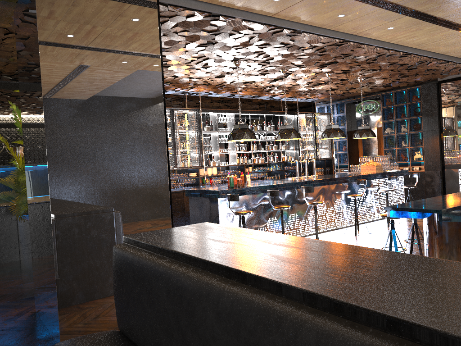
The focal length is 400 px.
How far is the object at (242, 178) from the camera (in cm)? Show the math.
Edges: (241, 172), (243, 187)
True size ≈ 30.4 cm
Apparent size = √((243 − 241)² + (187 − 172)²) = 15 px
Distance from the camera = focal length × true size / apparent size = 400 × 30.4 / 15 = 810.7 cm
